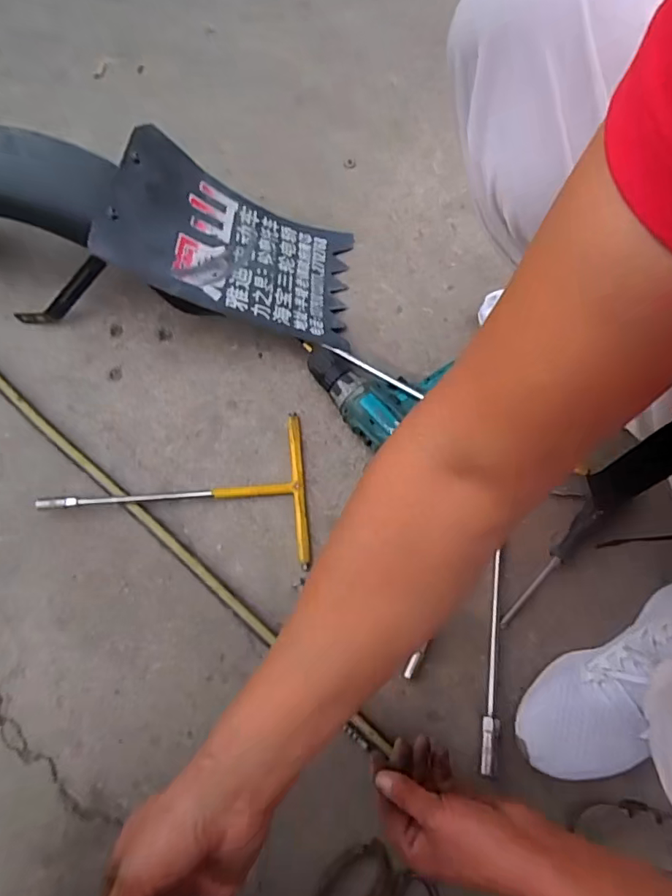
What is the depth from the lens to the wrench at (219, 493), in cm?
55.5
